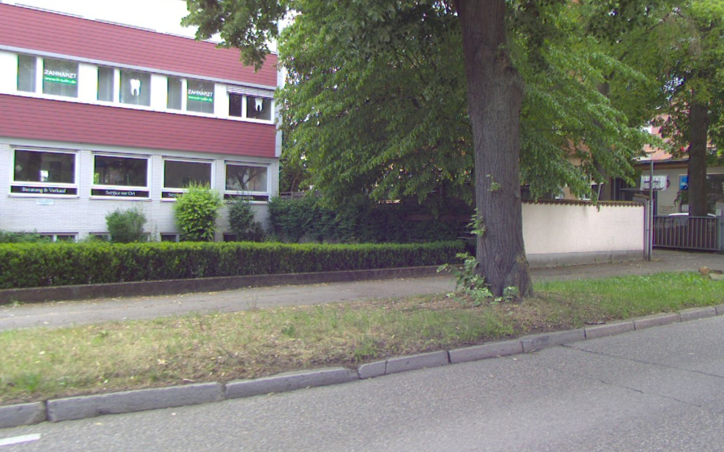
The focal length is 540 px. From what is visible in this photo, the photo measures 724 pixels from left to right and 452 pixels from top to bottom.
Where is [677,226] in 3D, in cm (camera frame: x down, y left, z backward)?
(-2, -1218, -2245)

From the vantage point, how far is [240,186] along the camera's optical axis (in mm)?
21925

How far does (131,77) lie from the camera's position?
1981cm

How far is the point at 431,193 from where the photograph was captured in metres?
14.4

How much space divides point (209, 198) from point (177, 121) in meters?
3.36

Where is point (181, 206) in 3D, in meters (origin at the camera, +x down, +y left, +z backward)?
(-0.72, 6.96, -20.11)

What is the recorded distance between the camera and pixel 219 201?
22.2 meters

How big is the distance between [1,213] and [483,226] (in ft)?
55.8

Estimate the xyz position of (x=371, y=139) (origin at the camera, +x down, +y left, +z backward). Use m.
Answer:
(-2.09, -0.20, -13.64)

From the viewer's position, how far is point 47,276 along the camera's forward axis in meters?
7.95

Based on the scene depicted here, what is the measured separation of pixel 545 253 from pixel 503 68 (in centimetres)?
850

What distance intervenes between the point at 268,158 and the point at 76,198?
8.14 metres

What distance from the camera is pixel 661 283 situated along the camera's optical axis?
9.74m

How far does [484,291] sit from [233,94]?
873 inches

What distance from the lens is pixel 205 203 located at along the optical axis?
20.5 meters

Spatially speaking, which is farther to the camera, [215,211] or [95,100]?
[215,211]

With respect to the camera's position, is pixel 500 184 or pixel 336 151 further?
pixel 336 151

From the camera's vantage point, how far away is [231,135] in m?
22.3

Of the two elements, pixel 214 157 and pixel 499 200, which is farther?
pixel 214 157

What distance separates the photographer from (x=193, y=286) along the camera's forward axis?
8636mm

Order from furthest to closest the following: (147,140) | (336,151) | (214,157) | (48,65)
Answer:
(214,157) → (147,140) → (48,65) → (336,151)

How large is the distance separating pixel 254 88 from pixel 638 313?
18.4m

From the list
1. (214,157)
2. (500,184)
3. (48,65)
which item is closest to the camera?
(500,184)
